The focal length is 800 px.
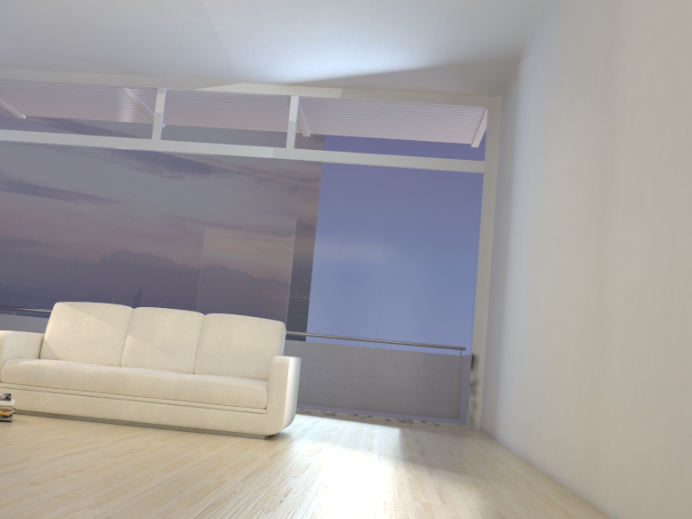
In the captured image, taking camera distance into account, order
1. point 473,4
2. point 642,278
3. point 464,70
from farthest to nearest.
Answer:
point 464,70 > point 473,4 > point 642,278

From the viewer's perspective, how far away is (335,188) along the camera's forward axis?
8.78m

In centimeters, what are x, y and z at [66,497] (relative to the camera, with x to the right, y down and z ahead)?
(-99, 85, 278)

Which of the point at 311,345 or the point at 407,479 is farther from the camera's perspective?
the point at 311,345

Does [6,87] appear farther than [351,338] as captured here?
Yes

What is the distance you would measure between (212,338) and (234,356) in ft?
0.78

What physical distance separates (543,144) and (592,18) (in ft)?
4.56

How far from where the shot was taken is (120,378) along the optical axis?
5.42 meters

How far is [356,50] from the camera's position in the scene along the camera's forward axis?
7.78 meters

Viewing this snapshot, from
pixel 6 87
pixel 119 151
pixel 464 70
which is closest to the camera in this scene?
pixel 464 70

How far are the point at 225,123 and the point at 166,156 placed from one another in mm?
4376

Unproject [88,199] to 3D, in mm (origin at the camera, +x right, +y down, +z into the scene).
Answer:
(-4398, -1020, 13408)

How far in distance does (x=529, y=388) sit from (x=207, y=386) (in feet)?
7.46

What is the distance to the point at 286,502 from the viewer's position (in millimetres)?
3129

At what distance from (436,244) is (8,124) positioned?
787 cm

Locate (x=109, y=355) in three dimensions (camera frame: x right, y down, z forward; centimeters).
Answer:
(-181, 73, 601)

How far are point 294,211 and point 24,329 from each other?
392 centimetres

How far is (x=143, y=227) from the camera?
14.0 m

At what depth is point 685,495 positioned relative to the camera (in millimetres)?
2729

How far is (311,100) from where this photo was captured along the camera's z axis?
910 centimetres

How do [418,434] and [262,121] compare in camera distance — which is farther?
[262,121]

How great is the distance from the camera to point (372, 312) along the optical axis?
859 cm

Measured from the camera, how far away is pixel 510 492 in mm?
4021
